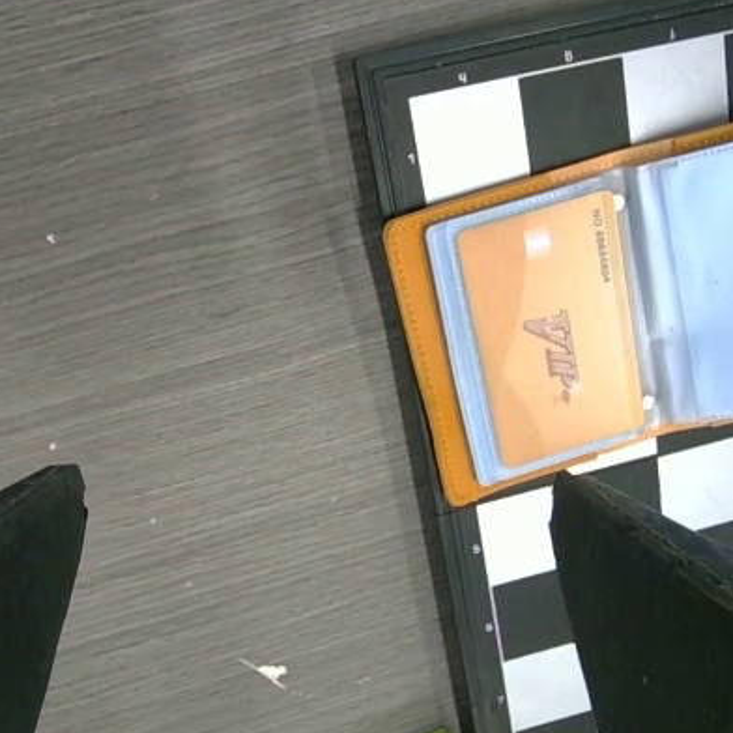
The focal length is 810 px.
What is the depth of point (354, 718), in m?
0.342
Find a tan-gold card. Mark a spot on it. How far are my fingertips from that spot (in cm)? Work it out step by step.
Where the fingertips would meet: pixel (311, 481), depth ≈ 14.9 cm
Tan-gold card: pixel (541, 258), depth ≈ 26.3 cm
Ahead = object depth - fingertip depth = 26.3 - 14.9 = 11.4 cm
Right of the fingertips ≈ 7.2 cm
Down from the fingertips ≈ -5.8 cm
Total distance = √(ahead² + right² + down²) = √(11.4² + 7.2² + (-5.8)²) = 14.7 cm
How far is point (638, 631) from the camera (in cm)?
10.7
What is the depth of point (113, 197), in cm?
26.7
